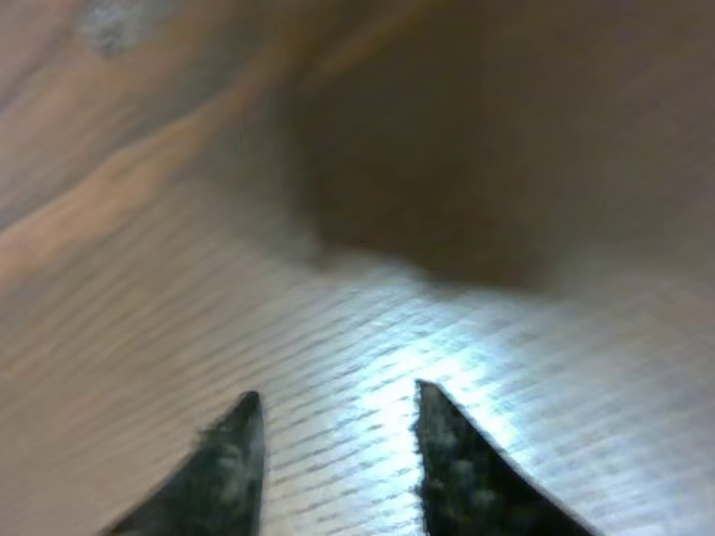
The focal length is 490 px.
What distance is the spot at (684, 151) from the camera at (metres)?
Approx. 0.109 m.
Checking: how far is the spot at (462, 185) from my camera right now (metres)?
Approx. 0.119 m.
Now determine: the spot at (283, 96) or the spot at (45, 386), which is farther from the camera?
The spot at (45, 386).
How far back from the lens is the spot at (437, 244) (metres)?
Approx. 0.123 m.
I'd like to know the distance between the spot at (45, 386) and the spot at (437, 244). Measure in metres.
Approx. 0.140 m.
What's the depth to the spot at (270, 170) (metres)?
Approx. 0.126 m.
